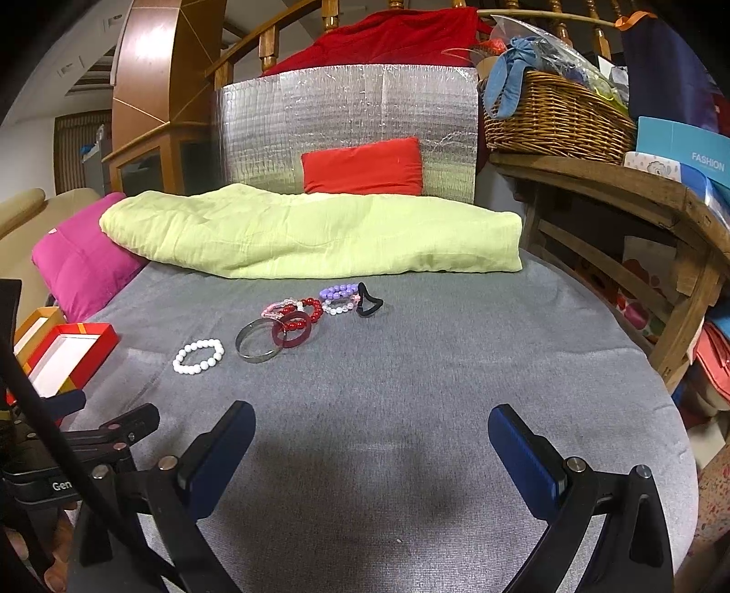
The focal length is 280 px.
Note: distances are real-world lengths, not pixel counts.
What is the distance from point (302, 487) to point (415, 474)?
78 mm

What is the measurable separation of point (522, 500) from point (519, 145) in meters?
0.70

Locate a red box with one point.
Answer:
(73,351)

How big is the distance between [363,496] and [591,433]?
0.20 metres

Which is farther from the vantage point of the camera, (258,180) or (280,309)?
(258,180)

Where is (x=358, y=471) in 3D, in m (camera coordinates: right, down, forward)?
(-0.007, 0.104, 0.173)

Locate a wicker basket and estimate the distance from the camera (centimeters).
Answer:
(557,119), 37.3 centimeters

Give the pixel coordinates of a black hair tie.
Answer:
(367,304)

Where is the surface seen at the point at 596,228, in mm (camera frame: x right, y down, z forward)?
(704, -286, 621)

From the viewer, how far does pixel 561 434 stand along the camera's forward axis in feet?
0.60

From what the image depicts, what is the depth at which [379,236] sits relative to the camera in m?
0.45

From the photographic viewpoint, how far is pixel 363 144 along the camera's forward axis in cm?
83.2

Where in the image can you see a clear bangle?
(257, 347)

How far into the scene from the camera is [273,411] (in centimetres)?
21.8

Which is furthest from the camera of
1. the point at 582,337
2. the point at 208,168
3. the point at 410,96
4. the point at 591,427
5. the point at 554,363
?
the point at 208,168

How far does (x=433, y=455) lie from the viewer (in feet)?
0.60

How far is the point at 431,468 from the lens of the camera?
6.82 inches

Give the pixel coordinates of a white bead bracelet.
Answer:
[199,356]

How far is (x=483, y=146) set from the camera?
30.50 inches

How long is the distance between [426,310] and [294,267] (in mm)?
228

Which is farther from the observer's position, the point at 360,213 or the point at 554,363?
the point at 360,213

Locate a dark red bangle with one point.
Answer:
(292, 327)

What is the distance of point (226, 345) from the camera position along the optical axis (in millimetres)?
295
